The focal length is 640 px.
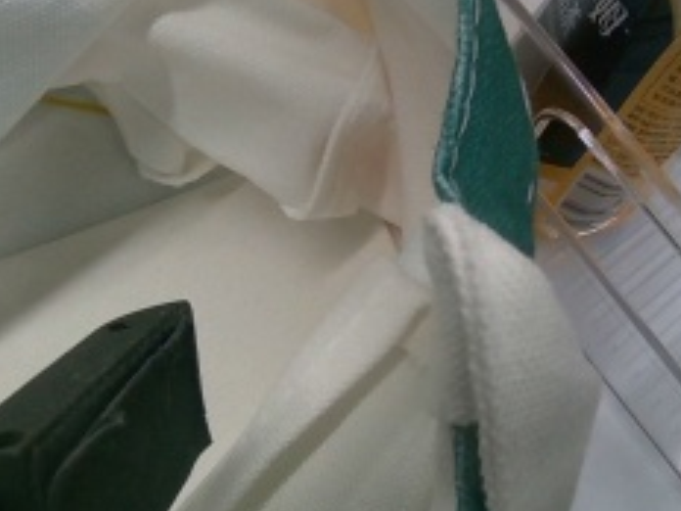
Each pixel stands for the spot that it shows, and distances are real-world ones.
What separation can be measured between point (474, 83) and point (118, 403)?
54 millimetres

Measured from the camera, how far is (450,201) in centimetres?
6.9

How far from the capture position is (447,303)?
0.063 metres

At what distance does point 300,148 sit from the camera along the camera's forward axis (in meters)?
0.147

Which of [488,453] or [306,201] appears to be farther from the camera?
[306,201]

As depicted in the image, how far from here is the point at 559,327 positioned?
0.217 ft

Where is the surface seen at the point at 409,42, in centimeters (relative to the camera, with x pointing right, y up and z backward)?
(1.3, 3.9, -12.0)

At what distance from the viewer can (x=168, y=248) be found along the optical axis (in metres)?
0.182

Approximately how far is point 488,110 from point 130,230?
13.3cm

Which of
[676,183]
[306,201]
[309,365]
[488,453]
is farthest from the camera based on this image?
[676,183]

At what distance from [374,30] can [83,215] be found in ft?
0.308

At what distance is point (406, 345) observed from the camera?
106 millimetres

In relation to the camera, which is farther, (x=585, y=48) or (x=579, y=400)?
(x=585, y=48)

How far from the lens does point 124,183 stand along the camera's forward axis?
0.183 m

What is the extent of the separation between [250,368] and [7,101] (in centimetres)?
8.4

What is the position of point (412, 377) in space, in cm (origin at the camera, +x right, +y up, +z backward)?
(1.3, -2.1, -10.9)

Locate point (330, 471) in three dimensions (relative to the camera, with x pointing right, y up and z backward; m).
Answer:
(-0.002, -0.038, -0.111)

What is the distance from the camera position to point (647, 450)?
17.6cm

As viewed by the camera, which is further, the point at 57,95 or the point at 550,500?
the point at 57,95

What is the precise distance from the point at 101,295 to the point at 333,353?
0.306 ft

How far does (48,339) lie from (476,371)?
142 millimetres

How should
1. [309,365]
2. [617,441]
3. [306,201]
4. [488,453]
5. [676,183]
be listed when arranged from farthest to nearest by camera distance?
[676,183] → [617,441] → [306,201] → [309,365] → [488,453]

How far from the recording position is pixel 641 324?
18.9 cm
